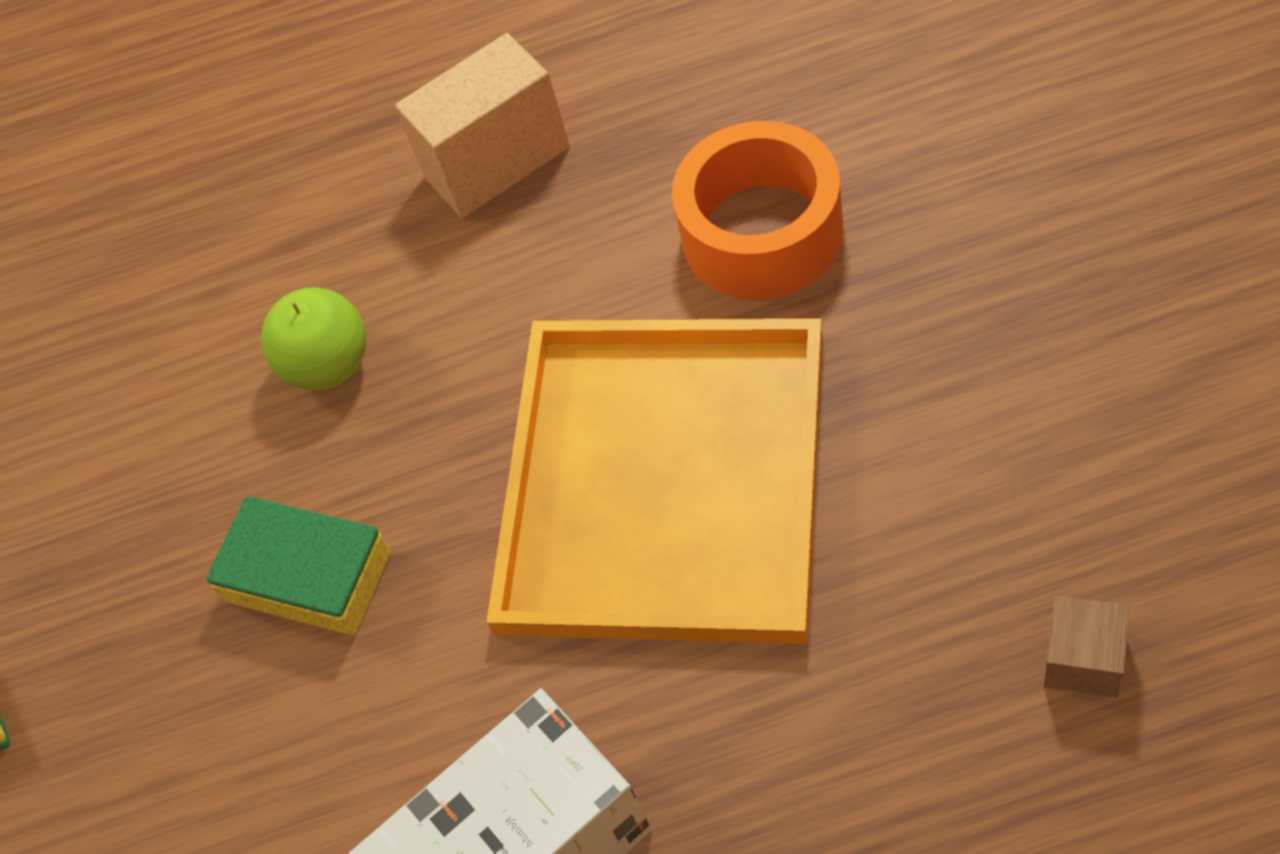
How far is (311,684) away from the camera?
959mm

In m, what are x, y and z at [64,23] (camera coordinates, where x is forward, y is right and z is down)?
(1.276, -0.438, -0.307)

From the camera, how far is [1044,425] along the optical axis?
3.184 ft

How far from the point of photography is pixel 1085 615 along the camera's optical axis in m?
0.872

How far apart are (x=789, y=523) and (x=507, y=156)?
0.323 meters

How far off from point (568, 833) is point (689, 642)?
0.513 ft

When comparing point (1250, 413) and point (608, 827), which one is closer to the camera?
point (608, 827)

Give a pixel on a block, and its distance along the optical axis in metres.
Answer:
[1087, 646], 0.863 metres

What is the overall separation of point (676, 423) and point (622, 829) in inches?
10.20

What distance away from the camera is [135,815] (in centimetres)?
93.4

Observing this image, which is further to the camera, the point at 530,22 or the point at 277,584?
the point at 530,22

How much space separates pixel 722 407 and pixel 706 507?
0.068m

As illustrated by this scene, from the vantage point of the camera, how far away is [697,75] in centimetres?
115.0

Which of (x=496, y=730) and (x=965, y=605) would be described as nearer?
(x=496, y=730)

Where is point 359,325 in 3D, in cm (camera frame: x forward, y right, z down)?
(103.9, -17.4, -6.3)

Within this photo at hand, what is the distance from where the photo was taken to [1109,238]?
102.9cm

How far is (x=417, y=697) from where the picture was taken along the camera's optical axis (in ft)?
3.098

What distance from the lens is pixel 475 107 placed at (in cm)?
106.6
